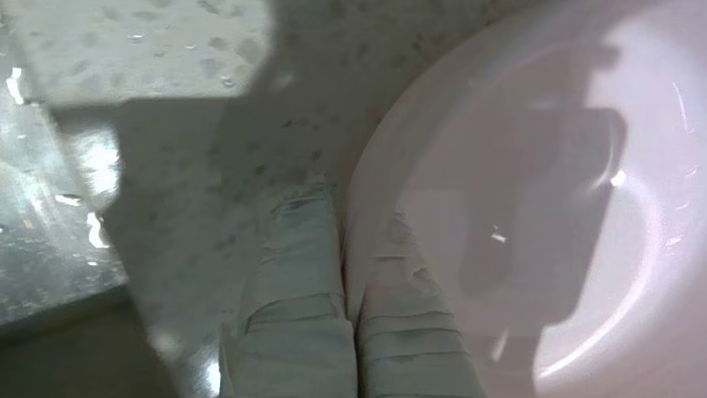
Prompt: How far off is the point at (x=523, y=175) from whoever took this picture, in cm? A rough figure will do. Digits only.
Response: 16

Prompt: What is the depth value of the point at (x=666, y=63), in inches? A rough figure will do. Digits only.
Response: 6

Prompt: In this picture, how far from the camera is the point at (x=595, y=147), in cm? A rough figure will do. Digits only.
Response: 17

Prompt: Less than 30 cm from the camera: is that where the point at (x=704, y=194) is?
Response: Yes

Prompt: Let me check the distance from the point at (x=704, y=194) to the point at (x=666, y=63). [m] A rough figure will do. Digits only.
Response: 0.04

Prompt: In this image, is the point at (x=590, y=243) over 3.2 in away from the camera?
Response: Yes

